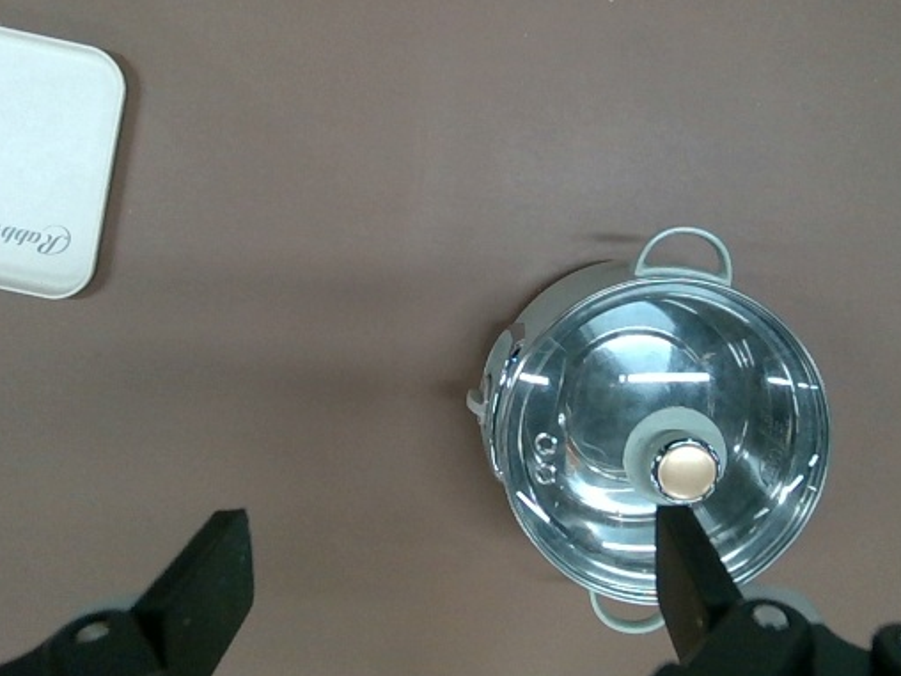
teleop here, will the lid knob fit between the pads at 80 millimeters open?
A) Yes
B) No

A

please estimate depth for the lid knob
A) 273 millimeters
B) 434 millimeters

B

